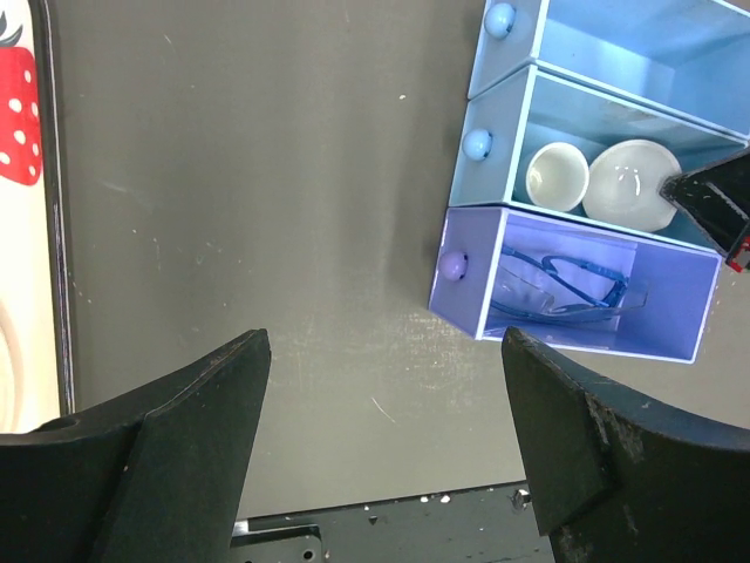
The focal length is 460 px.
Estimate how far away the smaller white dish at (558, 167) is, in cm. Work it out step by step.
Physical size ≈ 4.1 cm
Edge pixels: (527, 168), (587, 183)
Size in pixels = √((587 - 527)² + (183 - 168)²) = 62 px
Distance = focal length × physical size / size in pixels = 460 × 4.1 / 62 = 30.4 cm
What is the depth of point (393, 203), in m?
0.310
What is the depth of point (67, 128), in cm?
25.5
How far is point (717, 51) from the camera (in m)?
0.319
